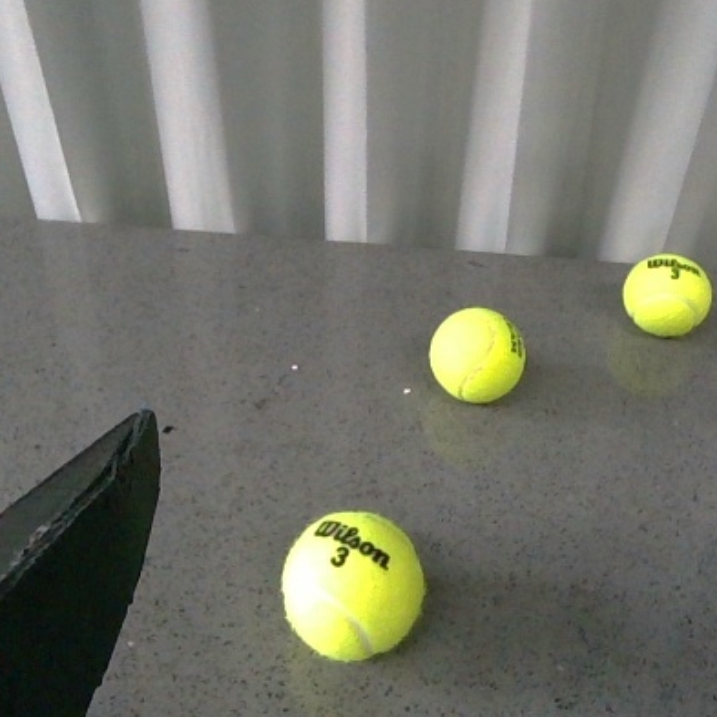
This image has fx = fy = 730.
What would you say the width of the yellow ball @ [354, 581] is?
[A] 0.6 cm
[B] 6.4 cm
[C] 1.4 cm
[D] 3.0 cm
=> B
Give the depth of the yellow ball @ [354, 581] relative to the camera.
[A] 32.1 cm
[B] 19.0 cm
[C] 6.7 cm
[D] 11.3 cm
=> A
